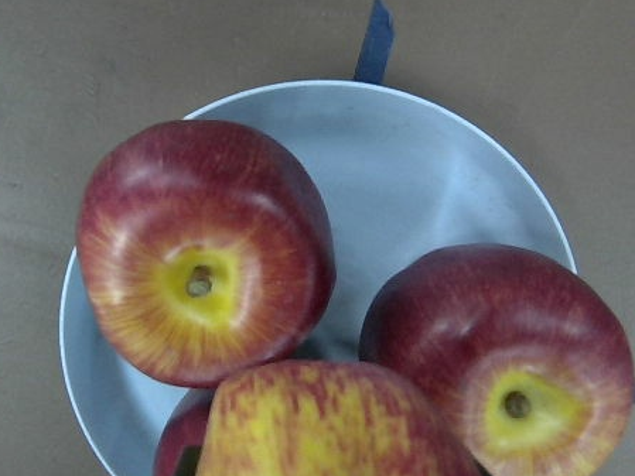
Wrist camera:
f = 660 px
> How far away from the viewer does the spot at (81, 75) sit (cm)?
about 22.7cm
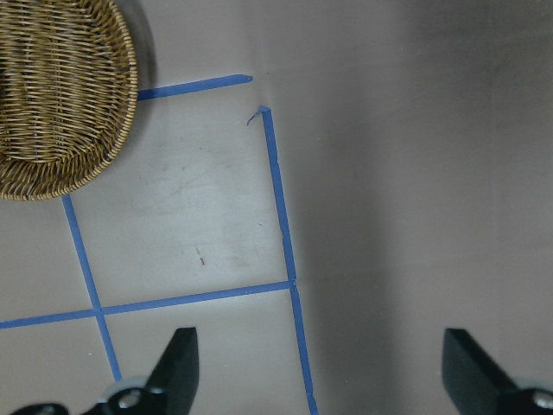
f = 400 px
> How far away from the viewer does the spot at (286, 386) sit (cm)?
about 52.0cm
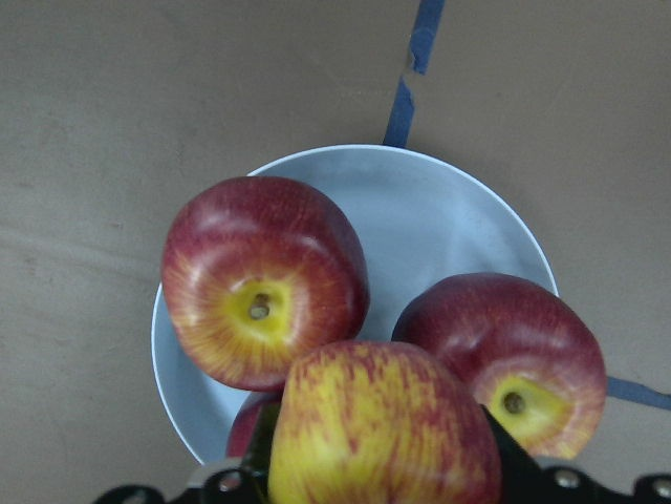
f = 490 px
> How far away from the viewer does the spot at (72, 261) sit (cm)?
about 22.9cm
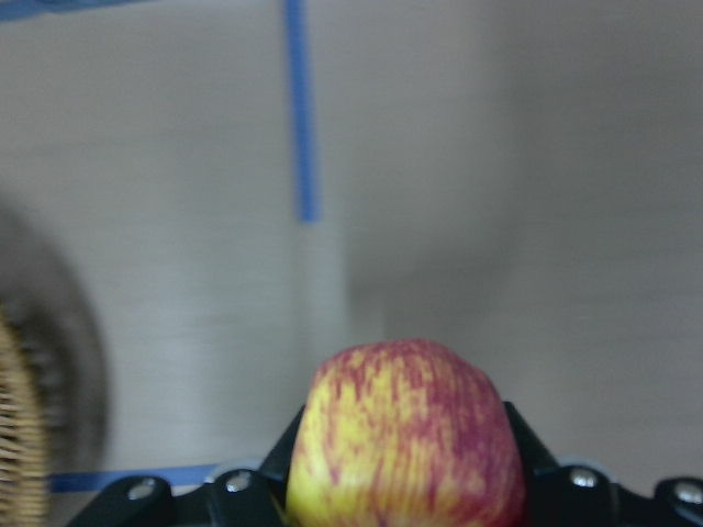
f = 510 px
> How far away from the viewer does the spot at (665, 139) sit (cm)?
about 23.6cm
